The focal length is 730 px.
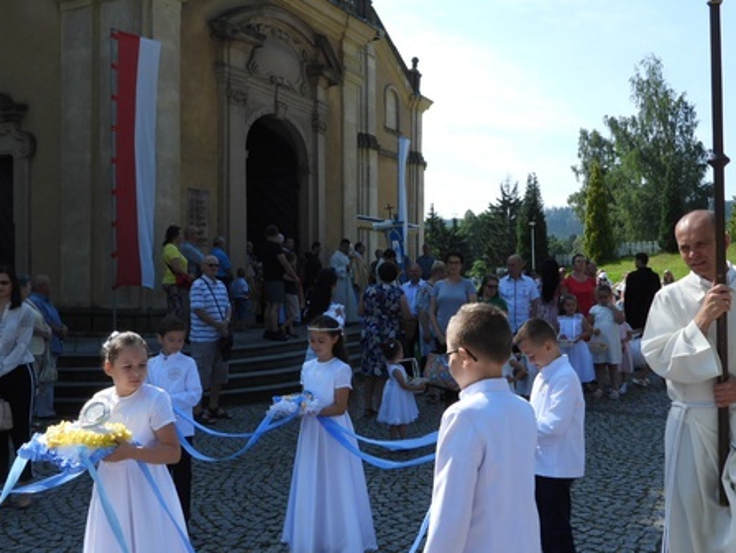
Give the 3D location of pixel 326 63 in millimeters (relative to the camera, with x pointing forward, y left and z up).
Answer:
(16161, 923, 4735)

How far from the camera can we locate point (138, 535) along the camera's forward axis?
3510 millimetres

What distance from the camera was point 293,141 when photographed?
1593 cm

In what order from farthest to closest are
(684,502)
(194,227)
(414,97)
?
(414,97) > (194,227) > (684,502)

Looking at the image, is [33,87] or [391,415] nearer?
[391,415]

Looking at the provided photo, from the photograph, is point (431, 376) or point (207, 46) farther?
point (207, 46)

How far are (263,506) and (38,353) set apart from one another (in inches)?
117

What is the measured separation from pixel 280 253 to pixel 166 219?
1.95 metres

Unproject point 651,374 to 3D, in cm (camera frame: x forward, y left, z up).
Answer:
(1284, -501, -174)

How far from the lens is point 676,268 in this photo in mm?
43702

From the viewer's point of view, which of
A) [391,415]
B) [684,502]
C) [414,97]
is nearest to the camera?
[684,502]

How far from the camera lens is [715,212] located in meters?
3.35

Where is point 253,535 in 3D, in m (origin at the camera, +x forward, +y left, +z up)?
(5.43, 0.83, -1.89)

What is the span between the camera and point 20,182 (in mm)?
12866

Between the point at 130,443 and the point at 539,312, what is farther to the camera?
the point at 539,312

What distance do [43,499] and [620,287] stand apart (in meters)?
15.7

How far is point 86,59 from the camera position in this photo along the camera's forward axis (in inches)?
479

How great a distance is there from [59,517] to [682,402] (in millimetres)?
4912

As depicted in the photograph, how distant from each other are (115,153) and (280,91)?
17.0ft

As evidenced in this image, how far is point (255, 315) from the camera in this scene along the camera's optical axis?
15101 mm

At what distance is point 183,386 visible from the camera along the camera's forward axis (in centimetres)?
530

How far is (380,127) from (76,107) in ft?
52.0

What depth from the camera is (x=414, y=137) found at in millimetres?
30836
